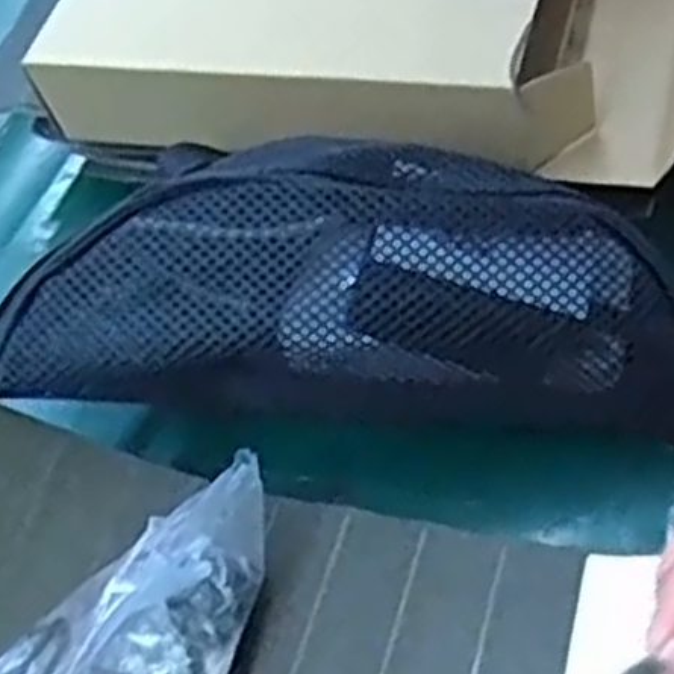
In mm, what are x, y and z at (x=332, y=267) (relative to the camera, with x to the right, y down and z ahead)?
(-2, -26, 430)

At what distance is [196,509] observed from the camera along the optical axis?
398mm

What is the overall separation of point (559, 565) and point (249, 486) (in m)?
0.111

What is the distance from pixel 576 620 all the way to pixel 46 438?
0.671 ft

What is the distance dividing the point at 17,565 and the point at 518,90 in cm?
26.0

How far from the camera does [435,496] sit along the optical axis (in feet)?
1.467

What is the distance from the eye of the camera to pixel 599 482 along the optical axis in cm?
43.8

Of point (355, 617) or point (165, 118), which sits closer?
point (355, 617)

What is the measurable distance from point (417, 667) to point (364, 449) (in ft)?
0.277

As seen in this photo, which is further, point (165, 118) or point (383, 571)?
point (165, 118)

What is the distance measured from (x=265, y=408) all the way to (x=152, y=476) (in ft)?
0.171

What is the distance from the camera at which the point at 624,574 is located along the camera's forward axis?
398 mm

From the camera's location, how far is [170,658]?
385 mm

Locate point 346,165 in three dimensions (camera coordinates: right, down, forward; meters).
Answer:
(0.003, -0.063, 0.421)

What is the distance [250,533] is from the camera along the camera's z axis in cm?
40.8

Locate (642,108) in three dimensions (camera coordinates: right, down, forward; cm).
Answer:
(12.7, -9.5, 47.3)

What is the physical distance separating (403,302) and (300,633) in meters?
0.122

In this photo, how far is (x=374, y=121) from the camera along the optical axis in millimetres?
482

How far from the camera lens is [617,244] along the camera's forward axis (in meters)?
0.412

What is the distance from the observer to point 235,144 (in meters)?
0.520
